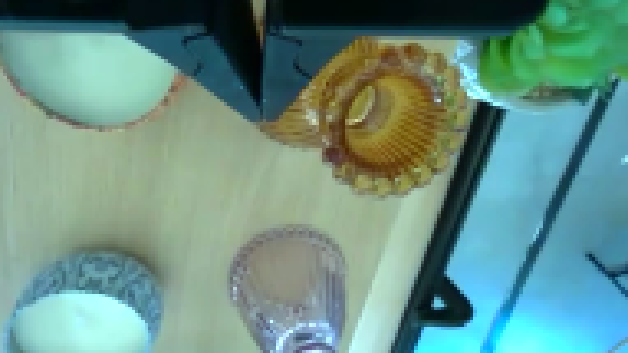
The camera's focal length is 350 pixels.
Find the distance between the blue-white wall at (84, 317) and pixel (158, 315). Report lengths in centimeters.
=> 3.2 cm
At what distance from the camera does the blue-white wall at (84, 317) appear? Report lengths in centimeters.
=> 15.6 cm
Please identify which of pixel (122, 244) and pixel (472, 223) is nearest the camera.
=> pixel (122, 244)
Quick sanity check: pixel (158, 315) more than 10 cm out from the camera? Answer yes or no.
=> yes
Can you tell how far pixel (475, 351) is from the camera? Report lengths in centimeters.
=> 195.0 cm
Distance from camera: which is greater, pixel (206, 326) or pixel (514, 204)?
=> pixel (514, 204)
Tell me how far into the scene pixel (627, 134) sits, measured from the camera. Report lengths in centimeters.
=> 154.5 cm
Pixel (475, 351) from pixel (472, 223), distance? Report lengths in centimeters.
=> 86.4 cm
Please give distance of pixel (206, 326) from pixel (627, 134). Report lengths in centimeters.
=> 195.9 cm
